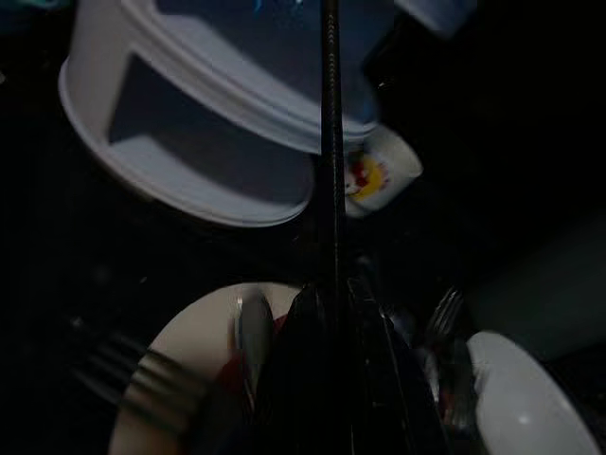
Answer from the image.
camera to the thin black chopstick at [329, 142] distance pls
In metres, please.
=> 0.111 metres
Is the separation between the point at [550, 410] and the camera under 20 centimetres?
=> no
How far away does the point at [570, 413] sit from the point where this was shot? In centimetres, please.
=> 34.3 centimetres
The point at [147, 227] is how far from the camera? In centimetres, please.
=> 30.3 centimetres
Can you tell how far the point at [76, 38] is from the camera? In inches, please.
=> 9.3 inches
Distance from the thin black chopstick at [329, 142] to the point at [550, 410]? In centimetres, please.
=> 37.3 centimetres
